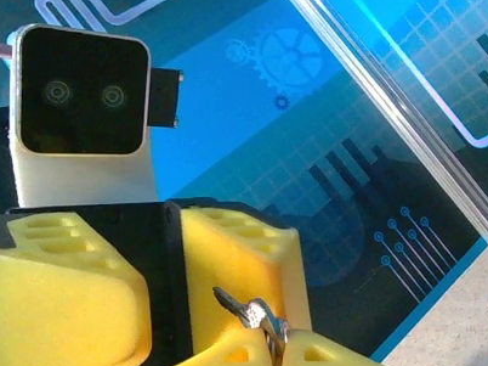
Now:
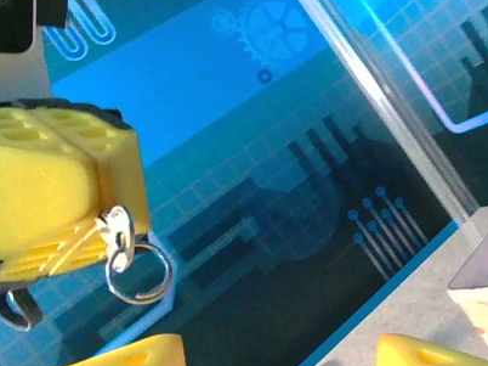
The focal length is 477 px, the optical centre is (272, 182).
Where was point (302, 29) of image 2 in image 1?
[316, 54]
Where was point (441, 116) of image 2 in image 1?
[462, 131]
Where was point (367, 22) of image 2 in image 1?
[380, 43]
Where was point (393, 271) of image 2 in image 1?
[425, 293]
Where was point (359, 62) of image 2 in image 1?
[375, 83]
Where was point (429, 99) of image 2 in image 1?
[448, 115]
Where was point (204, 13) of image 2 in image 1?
[219, 44]
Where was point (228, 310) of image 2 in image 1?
hidden
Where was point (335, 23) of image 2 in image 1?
[349, 46]
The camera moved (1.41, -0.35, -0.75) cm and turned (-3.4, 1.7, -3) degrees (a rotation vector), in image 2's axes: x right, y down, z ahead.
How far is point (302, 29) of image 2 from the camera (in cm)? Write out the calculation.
Same point in image 1: (316, 54)
Lens distortion: small
Without the rotation = (316, 54) rotated by (3.4, -1.7, 3) degrees = (310, 26)
Disparity in x = 310 − 302 = 8 px, too small to triangulate
Depth by eye ≈ 90.9 cm
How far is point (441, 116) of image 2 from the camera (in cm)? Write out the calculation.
Same point in image 1: (462, 131)
Lens distortion: small
Without the rotation = (462, 131) rotated by (3.4, -1.7, 3) degrees = (450, 113)
Disparity in x = 450 − 441 = 9 px, too small to triangulate
Depth by eye ≈ 86.1 cm
